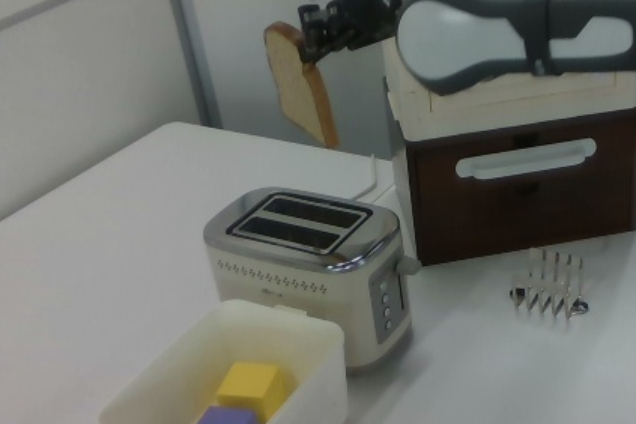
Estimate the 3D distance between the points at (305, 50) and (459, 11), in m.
0.330
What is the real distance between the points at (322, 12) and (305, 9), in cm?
1.7
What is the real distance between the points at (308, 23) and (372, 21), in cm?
6.9
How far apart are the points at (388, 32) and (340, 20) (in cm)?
5.2
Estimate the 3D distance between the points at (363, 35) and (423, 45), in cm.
24.4
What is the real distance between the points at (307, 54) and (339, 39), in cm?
6.4
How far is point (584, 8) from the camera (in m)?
0.694
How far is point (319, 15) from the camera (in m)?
0.957
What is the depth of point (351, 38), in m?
1.011
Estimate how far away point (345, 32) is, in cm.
97.7
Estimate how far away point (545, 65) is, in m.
0.728
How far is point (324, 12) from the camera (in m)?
0.958
